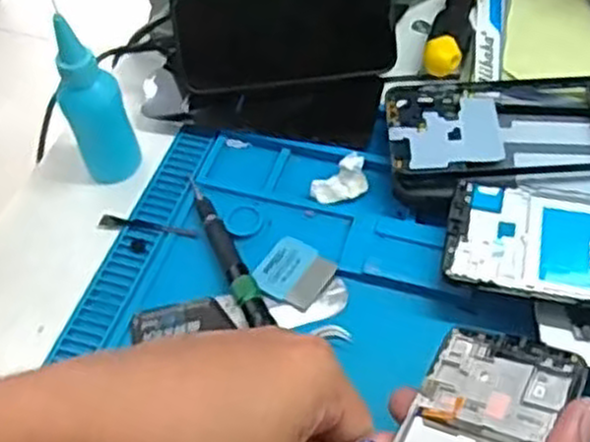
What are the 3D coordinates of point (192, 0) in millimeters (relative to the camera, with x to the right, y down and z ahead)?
(-68, -148, 522)

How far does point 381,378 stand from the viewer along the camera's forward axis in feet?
1.383

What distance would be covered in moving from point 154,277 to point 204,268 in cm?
3.0

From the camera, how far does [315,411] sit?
0.308m

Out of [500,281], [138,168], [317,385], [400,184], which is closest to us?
[317,385]

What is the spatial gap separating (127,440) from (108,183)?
0.276 m

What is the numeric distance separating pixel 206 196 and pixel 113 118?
74 millimetres

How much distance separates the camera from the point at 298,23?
1.774ft

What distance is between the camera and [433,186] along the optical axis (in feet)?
1.570

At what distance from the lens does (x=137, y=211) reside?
1.665 ft

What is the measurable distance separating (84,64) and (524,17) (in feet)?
1.067

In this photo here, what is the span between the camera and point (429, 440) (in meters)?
0.351

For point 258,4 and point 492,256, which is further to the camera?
point 258,4

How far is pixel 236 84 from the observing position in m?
0.549

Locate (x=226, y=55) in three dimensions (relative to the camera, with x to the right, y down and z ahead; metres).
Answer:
(-0.047, -0.115, 0.542)

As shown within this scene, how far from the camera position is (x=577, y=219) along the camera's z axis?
444 mm

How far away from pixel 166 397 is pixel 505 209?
246 mm

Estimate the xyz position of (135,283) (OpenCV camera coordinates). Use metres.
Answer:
(-0.093, 0.036, 0.476)

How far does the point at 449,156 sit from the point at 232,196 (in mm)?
140

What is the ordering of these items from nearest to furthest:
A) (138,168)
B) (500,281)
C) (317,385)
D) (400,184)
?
(317,385), (500,281), (400,184), (138,168)

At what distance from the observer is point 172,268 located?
0.480m

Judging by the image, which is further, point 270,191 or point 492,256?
point 270,191
